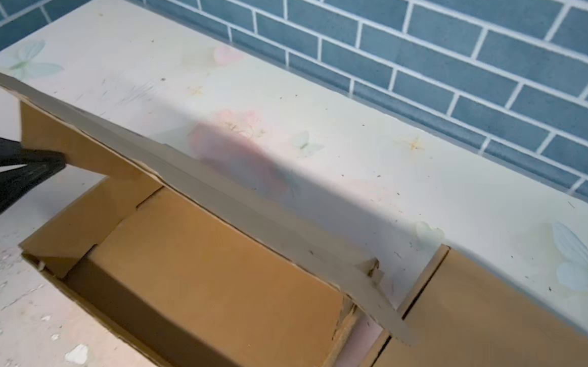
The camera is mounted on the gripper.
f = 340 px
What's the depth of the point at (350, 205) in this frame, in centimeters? 42.1 centimeters, roughly.
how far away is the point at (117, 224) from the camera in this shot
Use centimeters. Looks like 38.3 centimeters.
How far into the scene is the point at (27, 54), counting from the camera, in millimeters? It's 615 millimeters away.
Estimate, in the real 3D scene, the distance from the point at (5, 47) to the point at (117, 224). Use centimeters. roughly 51.9 centimeters
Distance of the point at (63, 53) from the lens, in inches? About 24.3 inches.
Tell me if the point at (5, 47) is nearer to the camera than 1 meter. Yes
